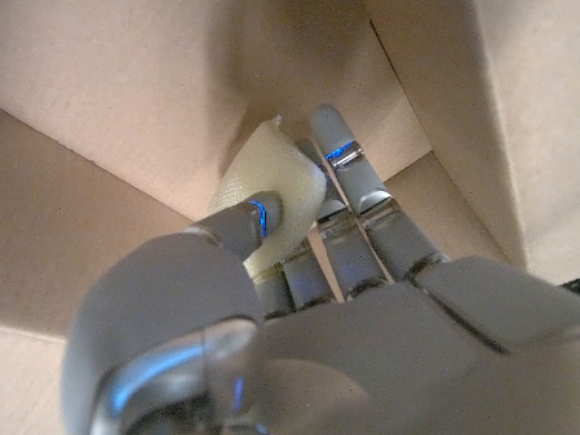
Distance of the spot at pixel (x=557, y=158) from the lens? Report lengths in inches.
~4.1 inches
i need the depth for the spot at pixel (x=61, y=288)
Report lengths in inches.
~6.0 inches
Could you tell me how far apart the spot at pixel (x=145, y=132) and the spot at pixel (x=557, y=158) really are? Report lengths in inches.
~8.7 inches
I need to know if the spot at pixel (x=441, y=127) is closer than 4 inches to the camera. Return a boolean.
false
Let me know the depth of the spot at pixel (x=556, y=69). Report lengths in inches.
~3.2 inches
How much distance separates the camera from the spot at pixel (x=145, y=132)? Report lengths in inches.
~8.0 inches
